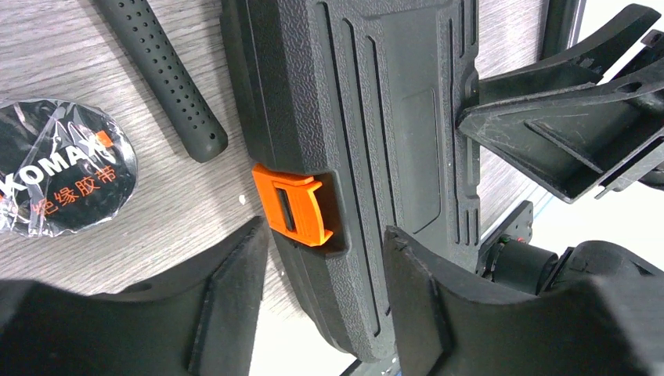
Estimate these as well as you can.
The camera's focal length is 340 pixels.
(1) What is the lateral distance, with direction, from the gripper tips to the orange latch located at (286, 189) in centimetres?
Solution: The left-right offset of the orange latch located at (286, 189) with respect to the end effector is 1.8 cm to the left.
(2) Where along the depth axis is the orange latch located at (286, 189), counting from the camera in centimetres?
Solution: The z-distance from the camera to the orange latch located at (286, 189) is 15.7 cm.
